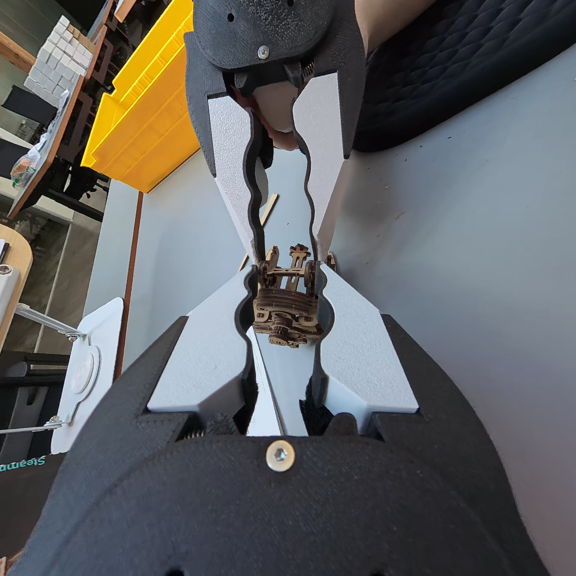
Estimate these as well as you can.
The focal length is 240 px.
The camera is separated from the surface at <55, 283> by 342 centimeters.
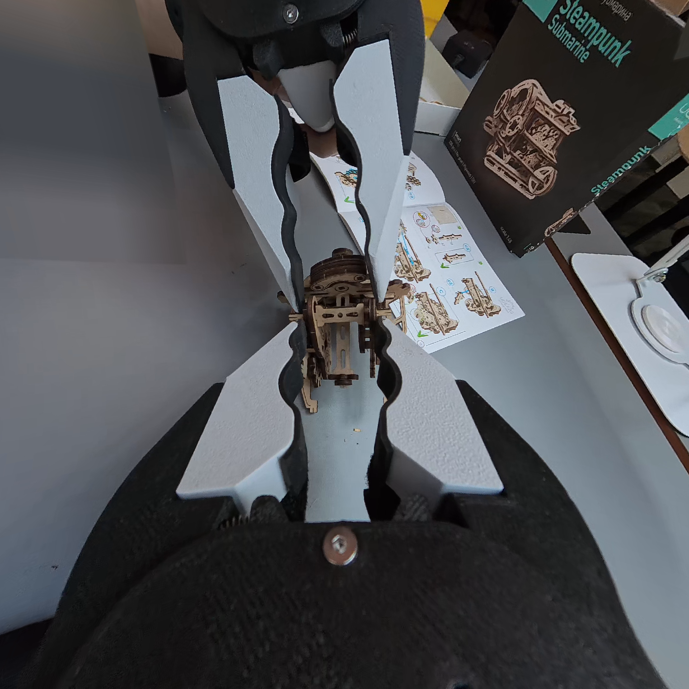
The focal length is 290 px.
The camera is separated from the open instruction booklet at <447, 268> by 28 centimeters.
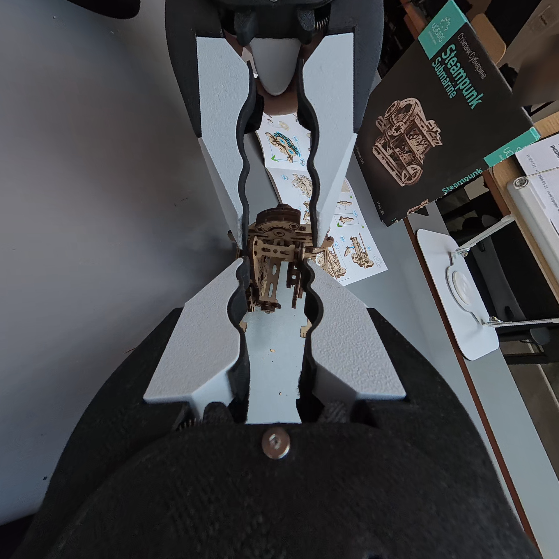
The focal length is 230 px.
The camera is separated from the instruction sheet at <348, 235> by 30 centimeters.
